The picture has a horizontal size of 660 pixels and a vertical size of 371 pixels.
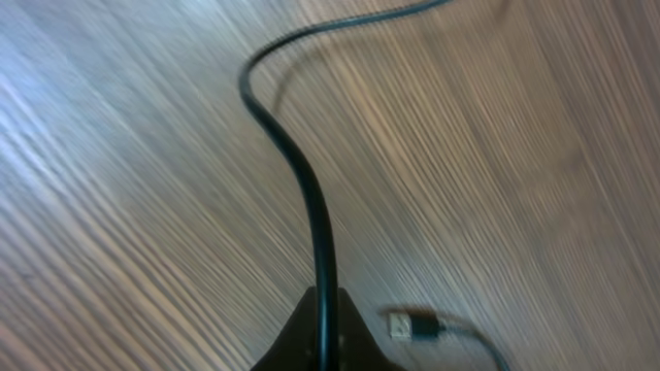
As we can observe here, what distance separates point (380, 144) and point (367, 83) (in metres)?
0.031

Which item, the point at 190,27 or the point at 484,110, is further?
the point at 484,110

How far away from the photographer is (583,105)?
18.4 centimetres

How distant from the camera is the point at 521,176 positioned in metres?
0.189

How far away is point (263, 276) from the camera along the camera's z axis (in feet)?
0.596

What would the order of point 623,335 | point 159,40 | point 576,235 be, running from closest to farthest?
point 159,40, point 576,235, point 623,335

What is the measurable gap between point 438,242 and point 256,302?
10.8 centimetres

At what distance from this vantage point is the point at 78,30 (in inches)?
5.65

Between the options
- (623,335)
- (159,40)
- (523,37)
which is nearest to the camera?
(159,40)

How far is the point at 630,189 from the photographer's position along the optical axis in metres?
0.201

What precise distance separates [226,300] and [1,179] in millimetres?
119

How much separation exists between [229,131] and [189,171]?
2.8 centimetres

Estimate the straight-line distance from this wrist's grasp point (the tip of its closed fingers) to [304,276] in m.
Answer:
0.091

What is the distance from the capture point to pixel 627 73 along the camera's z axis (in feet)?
0.601

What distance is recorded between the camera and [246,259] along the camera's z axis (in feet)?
0.584

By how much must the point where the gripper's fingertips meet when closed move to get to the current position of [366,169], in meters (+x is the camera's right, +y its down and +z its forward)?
(0.019, -0.043, 0.080)

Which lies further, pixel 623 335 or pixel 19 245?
pixel 623 335

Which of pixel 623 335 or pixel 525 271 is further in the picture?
pixel 623 335

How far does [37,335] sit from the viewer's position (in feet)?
0.567

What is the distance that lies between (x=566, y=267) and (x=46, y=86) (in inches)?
11.66

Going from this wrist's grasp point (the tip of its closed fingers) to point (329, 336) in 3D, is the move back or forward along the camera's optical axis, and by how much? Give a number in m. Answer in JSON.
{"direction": "back", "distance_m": 0.028}

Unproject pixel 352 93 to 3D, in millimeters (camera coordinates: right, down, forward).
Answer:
(10, -46, 165)

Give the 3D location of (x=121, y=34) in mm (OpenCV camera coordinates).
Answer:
(-93, -67, 146)

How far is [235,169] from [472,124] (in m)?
0.126

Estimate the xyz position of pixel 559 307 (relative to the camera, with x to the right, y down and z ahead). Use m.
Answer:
(0.148, 0.078, 0.214)

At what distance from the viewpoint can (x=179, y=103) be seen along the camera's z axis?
0.156 m

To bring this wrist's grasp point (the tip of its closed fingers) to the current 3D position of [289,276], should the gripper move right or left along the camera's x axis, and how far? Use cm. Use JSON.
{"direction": "left", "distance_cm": 2.2}
